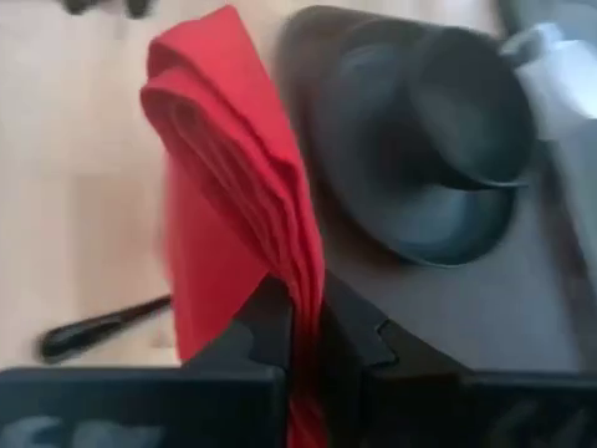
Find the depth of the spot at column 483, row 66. ~40 centimetres
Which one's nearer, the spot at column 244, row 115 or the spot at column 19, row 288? the spot at column 244, row 115
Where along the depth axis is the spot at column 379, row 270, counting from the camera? ~37 centimetres
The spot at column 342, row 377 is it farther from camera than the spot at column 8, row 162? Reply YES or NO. NO
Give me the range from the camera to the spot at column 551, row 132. ~45 centimetres
